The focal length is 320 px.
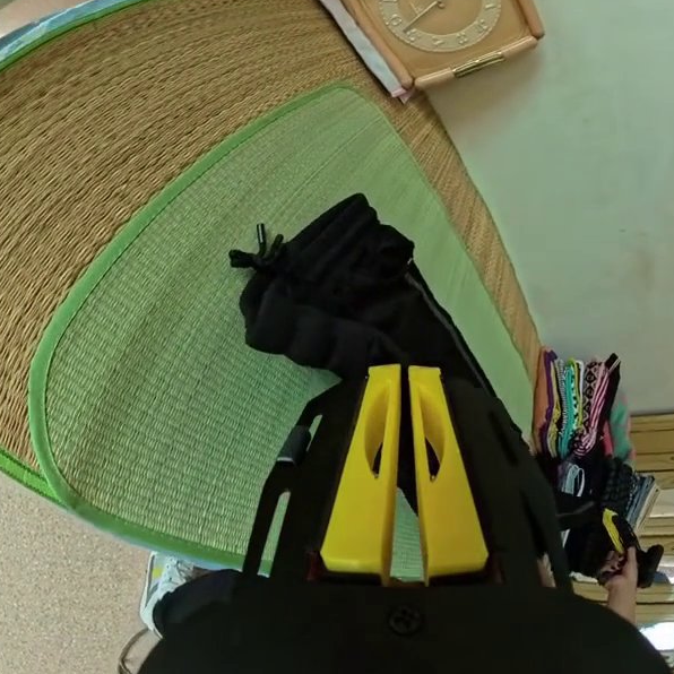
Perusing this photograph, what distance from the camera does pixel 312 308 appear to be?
1.113 feet

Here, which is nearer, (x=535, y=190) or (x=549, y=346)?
(x=535, y=190)

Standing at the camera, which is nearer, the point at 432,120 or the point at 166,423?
the point at 166,423

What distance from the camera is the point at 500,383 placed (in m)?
0.79

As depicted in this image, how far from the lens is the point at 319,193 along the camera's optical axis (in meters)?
0.41

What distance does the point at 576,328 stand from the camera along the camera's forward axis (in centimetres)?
108.5

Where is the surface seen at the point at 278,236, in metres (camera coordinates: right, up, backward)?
(-0.068, 0.113, -0.357)

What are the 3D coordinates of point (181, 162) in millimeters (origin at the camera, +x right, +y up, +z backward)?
(-163, 176, -286)

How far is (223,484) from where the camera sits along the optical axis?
0.26 m

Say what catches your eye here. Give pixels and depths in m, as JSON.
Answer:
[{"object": "green mat", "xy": [152, 392], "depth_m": 0.240}]

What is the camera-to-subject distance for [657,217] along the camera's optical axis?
0.60 m

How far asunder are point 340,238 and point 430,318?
23.1cm

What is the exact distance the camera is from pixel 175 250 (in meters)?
0.27

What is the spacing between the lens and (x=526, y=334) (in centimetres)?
106.8

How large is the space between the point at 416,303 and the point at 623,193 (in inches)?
30.34

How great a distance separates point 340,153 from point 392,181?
131 mm

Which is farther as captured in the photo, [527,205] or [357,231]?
[527,205]

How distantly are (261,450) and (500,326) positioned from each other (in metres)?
0.79
